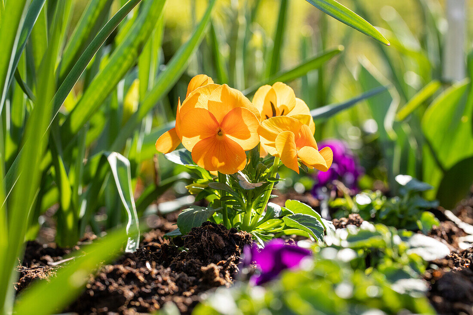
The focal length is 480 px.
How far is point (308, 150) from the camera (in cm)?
30.6
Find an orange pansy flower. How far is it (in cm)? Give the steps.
Location: (219, 128)
Edges: (207, 85), (231, 173)
Apparent span = sqrt((231 - 207)^2 + (173 - 85)^2) = 91 px
Real span ≈ 5.9 cm
Depth = focal length * real span / apparent span = 480 * 5.9 / 91 = 31.1 cm
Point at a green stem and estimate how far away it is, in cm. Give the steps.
Location: (265, 194)
Edges: (250, 230), (278, 157)
Apparent span = sqrt((278 - 250)^2 + (230 - 157)^2) = 78 px
Real span ≈ 5.5 cm
Depth = focal length * real span / apparent span = 480 * 5.5 / 78 = 33.8 cm
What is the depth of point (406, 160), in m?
0.604
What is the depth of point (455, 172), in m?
0.539
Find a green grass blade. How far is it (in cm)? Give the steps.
Location: (298, 69)
Edges: (243, 93), (343, 48)
Apparent span = sqrt((343 - 243)^2 + (93 - 48)^2) = 110 px
Real span ≈ 11.2 cm
Depth = focal length * real span / apparent span = 480 * 11.2 / 110 = 48.9 cm
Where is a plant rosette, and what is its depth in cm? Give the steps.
Location: (244, 158)
Edges: (190, 81), (317, 240)
Apparent span = sqrt((317 - 190)^2 + (240 - 81)^2) = 203 px
Real span ≈ 13.9 cm
Depth = focal length * real span / apparent span = 480 * 13.9 / 203 = 32.9 cm
